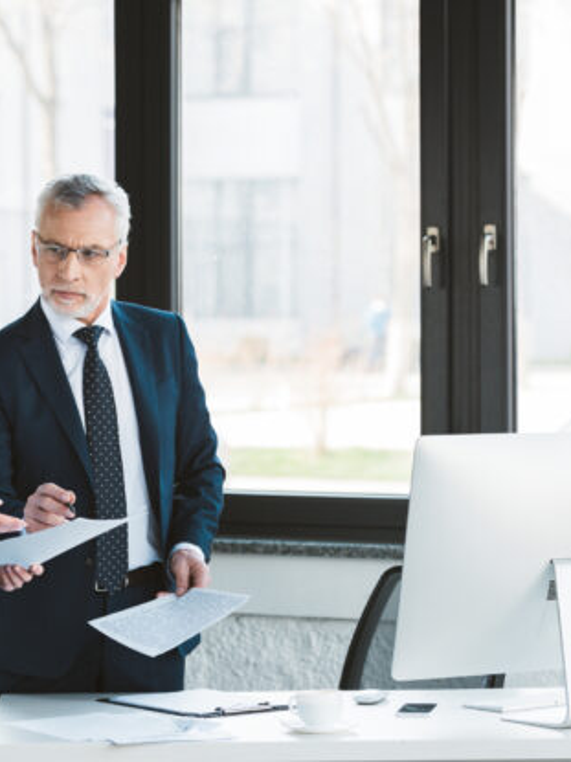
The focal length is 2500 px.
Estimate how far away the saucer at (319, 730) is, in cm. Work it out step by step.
Opposite edges: (281, 722), (352, 730)
True size ≈ 10.1 cm
Apparent size = sqrt((352 - 281)^2 + (730 - 722)^2) = 71 px
Depth = focal length * true size / apparent size = 2500 * 10.1 / 71 = 355.6 cm
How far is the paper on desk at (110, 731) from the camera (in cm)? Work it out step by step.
Opposite edges: (14, 728), (228, 729)
True size ≈ 30.4 cm
Apparent size = sqrt((228 - 14)^2 + (729 - 728)^2) = 214 px
Depth = focal length * true size / apparent size = 2500 * 30.4 / 214 = 355.1 cm
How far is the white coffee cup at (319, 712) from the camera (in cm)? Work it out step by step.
Opposite edges: (292, 712), (346, 712)
True size ≈ 7.6 cm
Apparent size = 346 - 292 = 54 px
Depth = focal length * true size / apparent size = 2500 * 7.6 / 54 = 351.9 cm
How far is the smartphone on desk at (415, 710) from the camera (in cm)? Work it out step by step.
Opposite edges: (398, 709), (435, 709)
True size ≈ 5.7 cm
Apparent size = 435 - 398 = 37 px
Depth = focal length * true size / apparent size = 2500 * 5.7 / 37 = 385.1 cm
